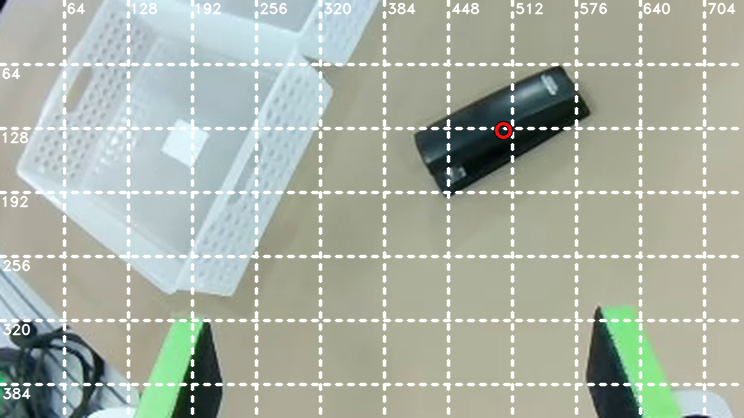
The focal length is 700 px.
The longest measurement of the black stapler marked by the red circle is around 111 millimetres.
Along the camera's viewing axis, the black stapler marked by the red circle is 457 millimetres out.
